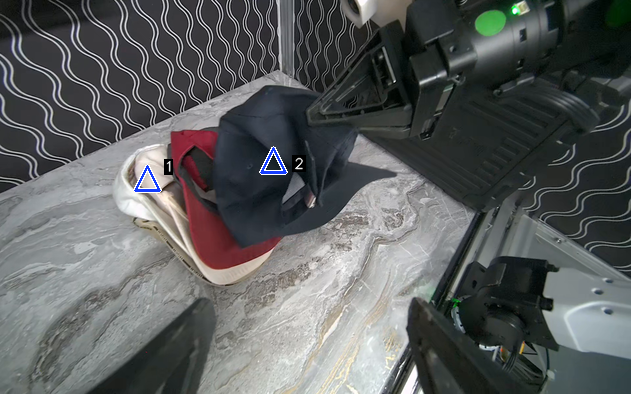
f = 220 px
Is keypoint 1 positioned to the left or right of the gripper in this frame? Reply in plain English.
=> Keypoint 1 lies to the gripper's left.
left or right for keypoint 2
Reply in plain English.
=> In the photo, keypoint 2 is found to the left of the gripper.
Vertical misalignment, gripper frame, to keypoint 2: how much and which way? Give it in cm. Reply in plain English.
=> For the arm to point straight at keypoint 2, its up/down shift in the gripper's own frame is 0.8 cm up.
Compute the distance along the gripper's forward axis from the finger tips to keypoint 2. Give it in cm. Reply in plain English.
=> In the pointing direction, the distance still to close between the jaws and keypoint 2 is 15.3 cm.
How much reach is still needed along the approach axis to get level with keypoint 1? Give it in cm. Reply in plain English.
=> In the gripper's forward direction, the gap from the tips to keypoint 1 measures 23.1 cm.
